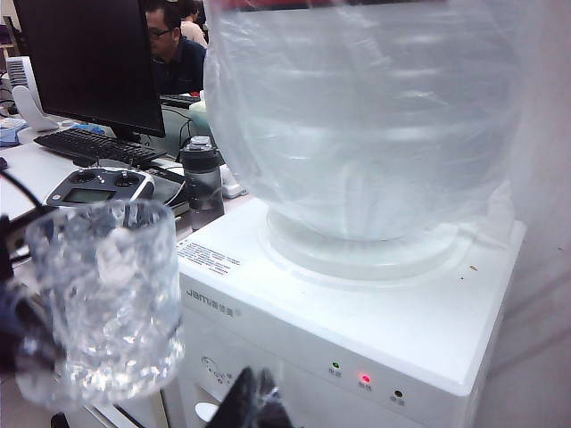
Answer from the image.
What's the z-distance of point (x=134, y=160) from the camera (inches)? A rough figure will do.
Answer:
40 inches
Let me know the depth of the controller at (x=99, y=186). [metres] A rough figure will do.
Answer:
0.78 metres
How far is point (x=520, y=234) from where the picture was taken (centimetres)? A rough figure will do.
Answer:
43 centimetres
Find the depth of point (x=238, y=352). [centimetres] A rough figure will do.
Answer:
37 centimetres
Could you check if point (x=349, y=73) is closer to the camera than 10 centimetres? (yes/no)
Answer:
No
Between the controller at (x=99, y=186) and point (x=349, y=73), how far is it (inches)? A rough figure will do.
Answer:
26 inches
